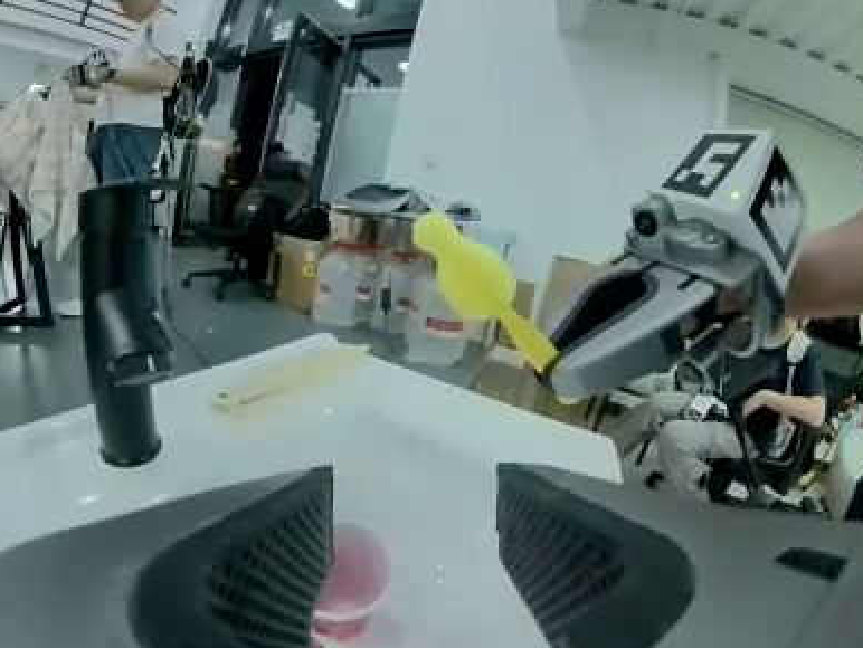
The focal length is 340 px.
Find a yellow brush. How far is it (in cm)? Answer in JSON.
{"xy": [475, 278], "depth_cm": 14.7}
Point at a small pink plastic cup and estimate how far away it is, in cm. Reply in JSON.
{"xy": [361, 575], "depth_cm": 16.8}
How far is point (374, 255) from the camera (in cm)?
217.1
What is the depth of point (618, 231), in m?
2.076
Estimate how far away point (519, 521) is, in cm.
8.5
